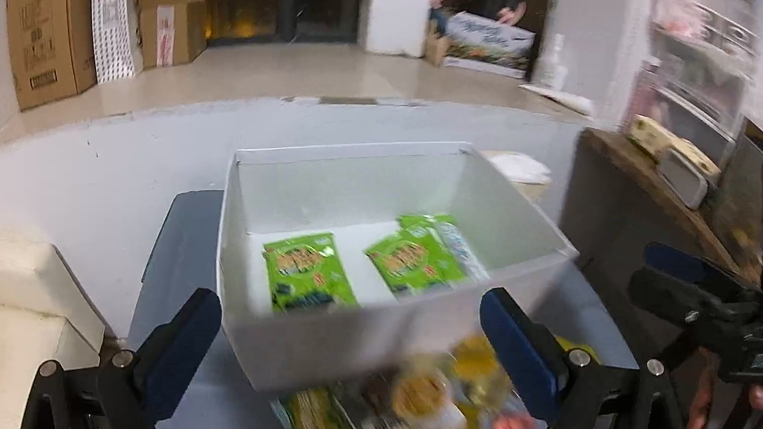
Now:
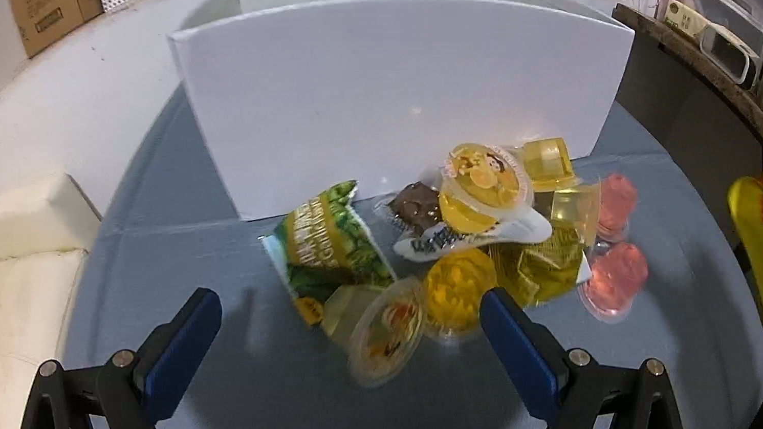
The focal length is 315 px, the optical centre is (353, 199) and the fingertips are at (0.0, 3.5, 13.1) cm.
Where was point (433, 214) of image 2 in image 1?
[386, 404]
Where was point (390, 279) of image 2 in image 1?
out of view
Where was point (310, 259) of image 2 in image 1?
out of view
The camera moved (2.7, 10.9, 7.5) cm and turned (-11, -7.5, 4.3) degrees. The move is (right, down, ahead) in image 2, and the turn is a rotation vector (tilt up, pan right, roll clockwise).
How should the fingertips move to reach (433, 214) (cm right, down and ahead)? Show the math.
In image 1: (386, 404)
Lens distortion: too large to triangulate
Depth ≈ 15.0 cm
Right of the camera = (x - centre x) × depth / focal length = (433 - 353) × 15.0 / 315 = 3.8 cm
Down from the camera = (y - centre y) × depth / focal length = (214 - 199) × 15.0 / 315 = 0.7 cm
From the fingertips = (right, down, depth) - fingertips = (3.8, 0.7, 15.0) - (0.0, 3.5, 13.1) = (3.8, -2.8, 1.9) cm
Would the fingertips close on that exact spot? no
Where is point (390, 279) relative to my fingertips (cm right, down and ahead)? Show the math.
In image 1: out of view, so can't triangulate
Depth ≈ 13.9 cm
Right of the camera = (x - centre x) × depth / focal length = (390 - 353) × 13.9 / 315 = 1.6 cm
Down from the camera = (y - centre y) × depth / focal length = (279 - 199) × 13.9 / 315 = 3.5 cm
From the fingertips = (right, down, depth) - fingertips = (1.6, 3.5, 13.9) - (0.0, 3.5, 13.1) = (1.6, 0.0, 0.8) cm
Would the fingertips close on that exact spot? maybe
